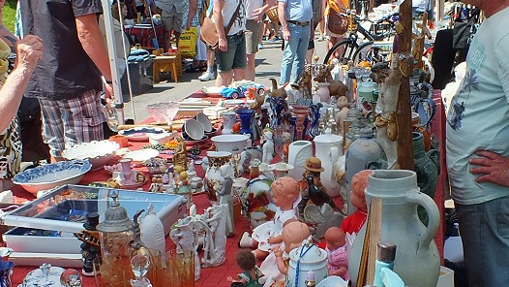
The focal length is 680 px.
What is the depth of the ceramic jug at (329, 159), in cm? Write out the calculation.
Edge pixels: (326, 133), (333, 196)
True size ≈ 26.6 cm
Size in the image = √((333 − 326)² + (196 − 133)²) = 63 px
Depth = focal length × true size / size in the image = 680 × 26.6 / 63 = 287.1 cm
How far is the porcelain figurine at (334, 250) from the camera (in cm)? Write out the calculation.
Edge pixels: (338, 227), (344, 280)
True size ≈ 15.4 cm
Size in the image = √((344 − 338)² + (280 − 227)²) = 53 px
Depth = focal length × true size / size in the image = 680 × 15.4 / 53 = 197.6 cm
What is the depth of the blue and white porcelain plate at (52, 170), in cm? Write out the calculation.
Edge pixels: (13, 179), (91, 166)
True size ≈ 33.8 cm
Size in the image = √((91 − 13)² + (179 − 166)²) = 79 px
Depth = focal length × true size / size in the image = 680 × 33.8 / 79 = 290.9 cm
